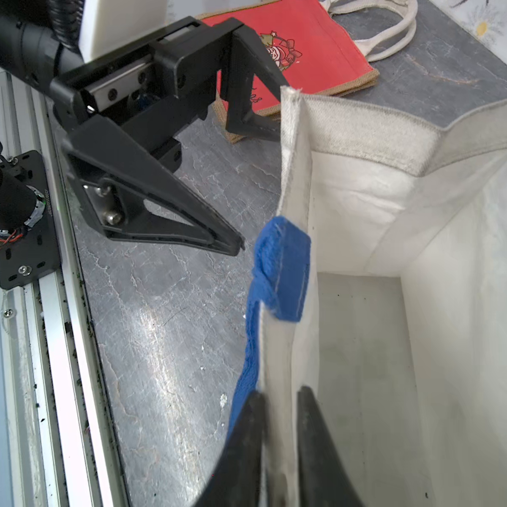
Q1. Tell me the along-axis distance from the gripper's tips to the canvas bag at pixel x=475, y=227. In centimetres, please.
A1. 12.2 centimetres.

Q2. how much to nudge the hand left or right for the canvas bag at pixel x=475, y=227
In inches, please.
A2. Right by 5.4 inches.

